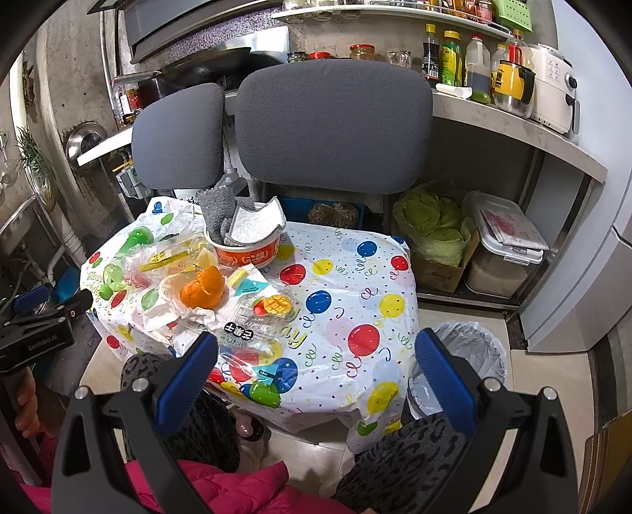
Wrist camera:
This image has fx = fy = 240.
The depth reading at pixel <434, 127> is 74 centimeters.
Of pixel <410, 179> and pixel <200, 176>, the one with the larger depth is pixel <200, 176>.
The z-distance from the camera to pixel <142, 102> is 89 centimeters.
